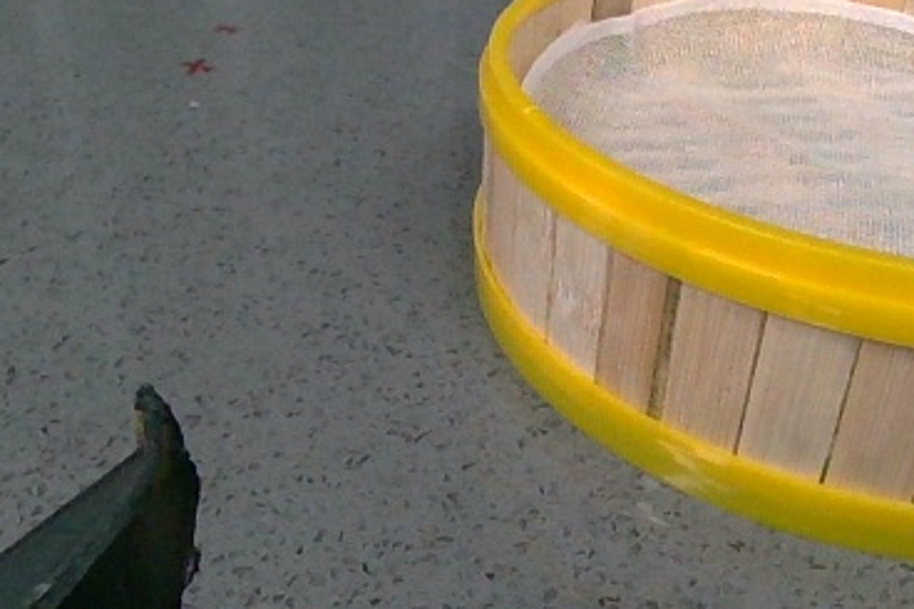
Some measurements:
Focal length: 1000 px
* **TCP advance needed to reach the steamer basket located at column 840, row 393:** 72 mm
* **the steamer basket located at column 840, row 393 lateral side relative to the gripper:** Right
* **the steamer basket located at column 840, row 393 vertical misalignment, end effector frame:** 46 mm down
